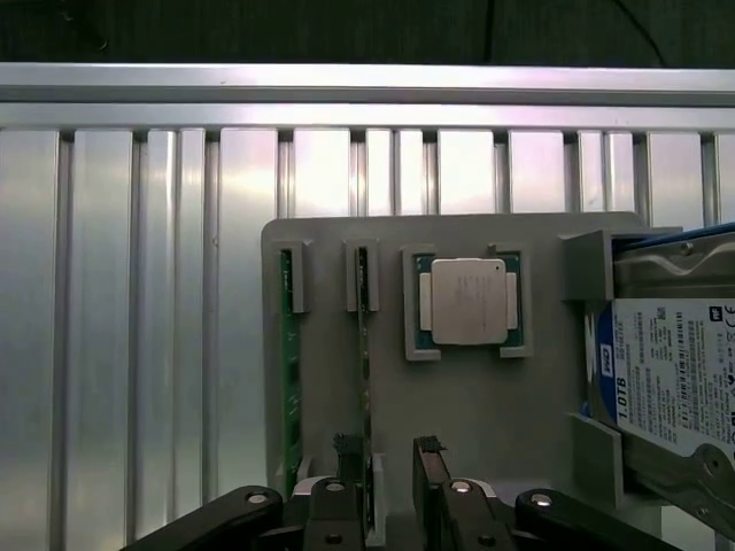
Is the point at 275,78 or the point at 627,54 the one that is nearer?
the point at 275,78

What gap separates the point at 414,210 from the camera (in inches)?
9.77

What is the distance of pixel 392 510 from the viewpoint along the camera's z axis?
0.232 metres

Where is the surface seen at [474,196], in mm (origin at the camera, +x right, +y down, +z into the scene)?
(60, -46, 249)

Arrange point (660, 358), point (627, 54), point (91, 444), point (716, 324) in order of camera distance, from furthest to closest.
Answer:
point (627, 54) > point (91, 444) > point (660, 358) > point (716, 324)

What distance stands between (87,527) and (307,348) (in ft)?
0.487

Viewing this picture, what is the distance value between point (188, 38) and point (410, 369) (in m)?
1.167

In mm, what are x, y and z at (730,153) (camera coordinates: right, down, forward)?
(209, -73, 257)

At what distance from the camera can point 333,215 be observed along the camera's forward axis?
246 millimetres

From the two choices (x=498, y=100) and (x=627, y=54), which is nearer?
(x=498, y=100)

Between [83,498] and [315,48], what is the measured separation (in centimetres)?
111.4

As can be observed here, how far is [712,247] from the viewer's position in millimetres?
152

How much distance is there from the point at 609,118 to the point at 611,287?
111mm

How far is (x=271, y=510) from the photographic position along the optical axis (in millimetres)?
96

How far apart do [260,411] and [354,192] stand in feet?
0.421

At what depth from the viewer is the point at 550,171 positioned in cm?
25.2

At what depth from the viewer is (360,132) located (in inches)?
9.93

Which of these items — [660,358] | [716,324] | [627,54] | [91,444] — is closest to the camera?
[716,324]

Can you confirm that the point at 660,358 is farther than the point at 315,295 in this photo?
No

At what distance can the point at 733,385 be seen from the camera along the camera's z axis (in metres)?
0.144

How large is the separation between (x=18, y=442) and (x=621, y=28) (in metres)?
1.458

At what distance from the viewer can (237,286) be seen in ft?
0.792

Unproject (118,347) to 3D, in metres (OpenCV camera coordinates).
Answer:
(-0.132, 0.035, 0.239)
